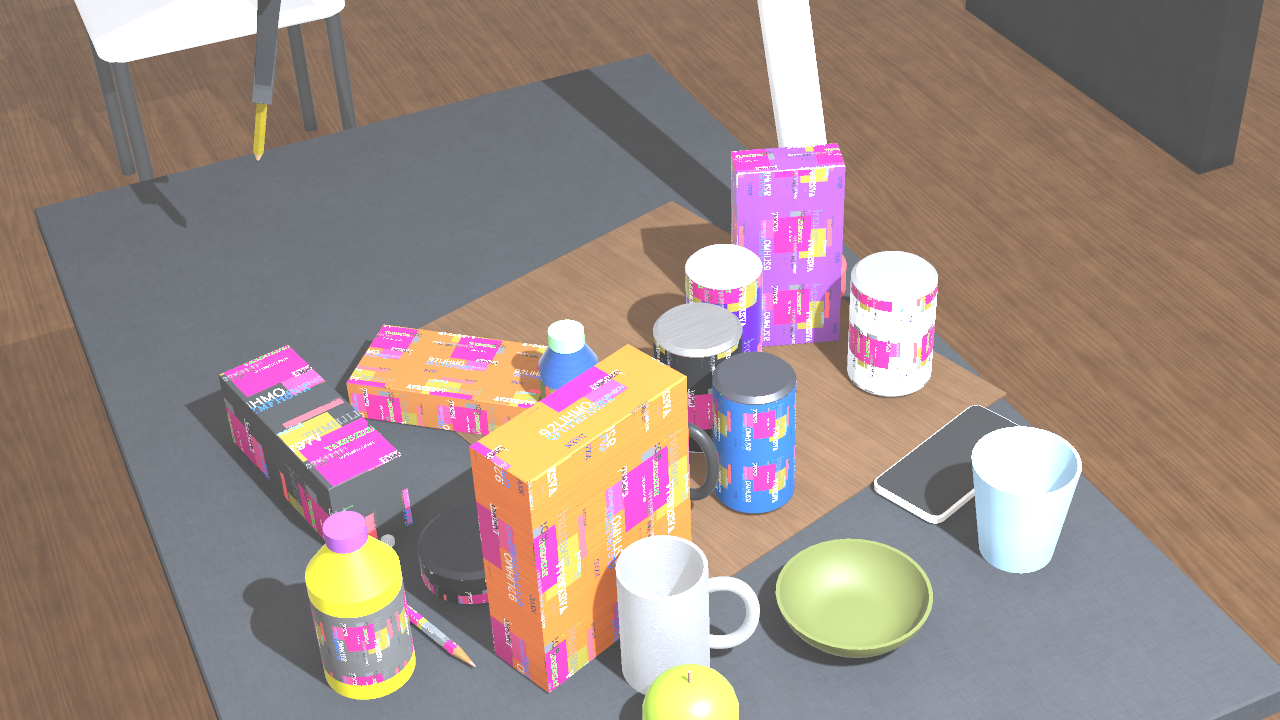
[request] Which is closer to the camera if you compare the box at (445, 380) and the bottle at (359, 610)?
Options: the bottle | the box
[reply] the bottle
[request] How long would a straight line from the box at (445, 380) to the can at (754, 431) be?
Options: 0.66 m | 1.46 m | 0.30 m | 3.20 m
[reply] 0.30 m
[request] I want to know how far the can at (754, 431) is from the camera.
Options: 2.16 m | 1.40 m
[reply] 1.40 m
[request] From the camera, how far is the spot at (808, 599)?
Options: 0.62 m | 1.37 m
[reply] 1.37 m
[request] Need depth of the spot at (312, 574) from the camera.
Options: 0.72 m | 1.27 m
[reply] 1.27 m
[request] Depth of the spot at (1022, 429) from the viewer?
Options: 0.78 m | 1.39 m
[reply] 1.39 m
